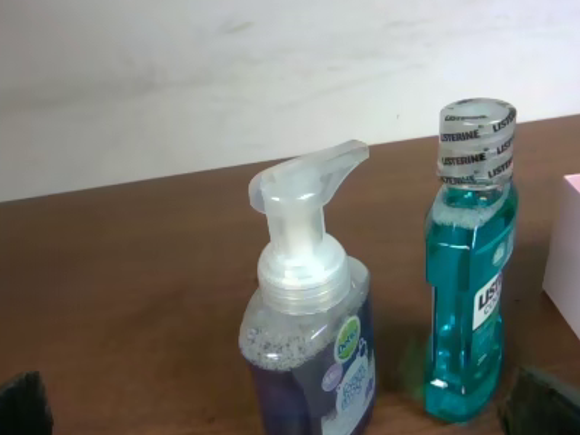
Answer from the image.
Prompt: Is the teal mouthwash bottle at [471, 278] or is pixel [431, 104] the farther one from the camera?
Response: pixel [431, 104]

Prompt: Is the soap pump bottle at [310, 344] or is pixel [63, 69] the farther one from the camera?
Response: pixel [63, 69]

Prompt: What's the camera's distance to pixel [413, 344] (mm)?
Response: 321 mm

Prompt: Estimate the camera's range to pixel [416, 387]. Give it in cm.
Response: 29.0 cm

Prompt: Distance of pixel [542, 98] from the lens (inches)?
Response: 23.7 in

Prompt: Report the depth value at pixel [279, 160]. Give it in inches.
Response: 24.7 in

